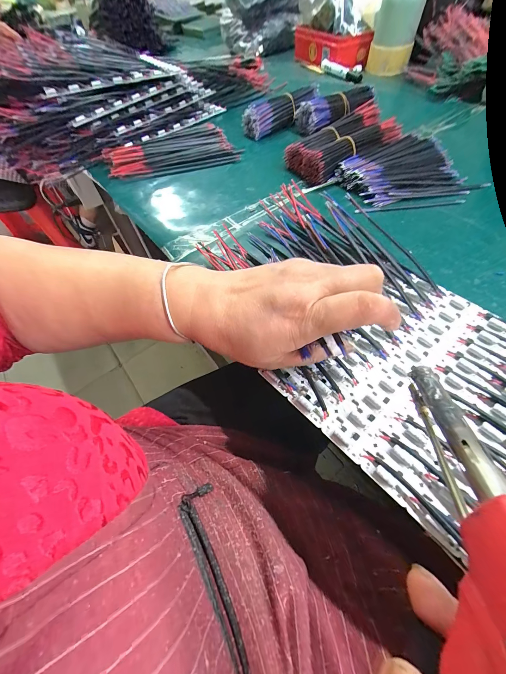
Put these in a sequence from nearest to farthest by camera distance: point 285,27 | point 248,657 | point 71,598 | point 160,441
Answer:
point 71,598 → point 248,657 → point 160,441 → point 285,27

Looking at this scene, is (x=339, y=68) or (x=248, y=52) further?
(x=248, y=52)

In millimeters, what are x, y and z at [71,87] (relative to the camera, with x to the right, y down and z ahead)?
(-294, -404, 440)

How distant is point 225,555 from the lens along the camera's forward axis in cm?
19.8

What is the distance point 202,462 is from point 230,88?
77.3 cm

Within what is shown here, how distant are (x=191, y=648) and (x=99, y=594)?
0.057 m

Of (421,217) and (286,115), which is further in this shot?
(286,115)

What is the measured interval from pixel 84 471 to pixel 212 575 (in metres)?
0.114

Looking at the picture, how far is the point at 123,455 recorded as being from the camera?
0.162 metres

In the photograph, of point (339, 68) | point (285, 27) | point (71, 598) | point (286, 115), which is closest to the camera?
point (71, 598)

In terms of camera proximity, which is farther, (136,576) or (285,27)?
(285,27)

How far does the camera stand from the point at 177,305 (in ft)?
0.687

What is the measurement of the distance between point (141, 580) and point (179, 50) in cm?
146.7

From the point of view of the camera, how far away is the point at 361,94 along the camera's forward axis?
0.493m

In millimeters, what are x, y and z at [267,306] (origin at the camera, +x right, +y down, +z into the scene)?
(10, -20, 183)

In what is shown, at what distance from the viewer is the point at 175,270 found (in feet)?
0.715

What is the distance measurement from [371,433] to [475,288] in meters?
0.199

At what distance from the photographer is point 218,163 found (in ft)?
1.521

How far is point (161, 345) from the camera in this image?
111.1cm

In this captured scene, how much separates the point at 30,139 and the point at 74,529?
0.588 metres

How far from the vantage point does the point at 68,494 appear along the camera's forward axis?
12.4 centimetres

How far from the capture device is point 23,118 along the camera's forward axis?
1.374 ft

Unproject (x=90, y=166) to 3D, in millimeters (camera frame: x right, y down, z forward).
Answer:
(-284, -300, 477)
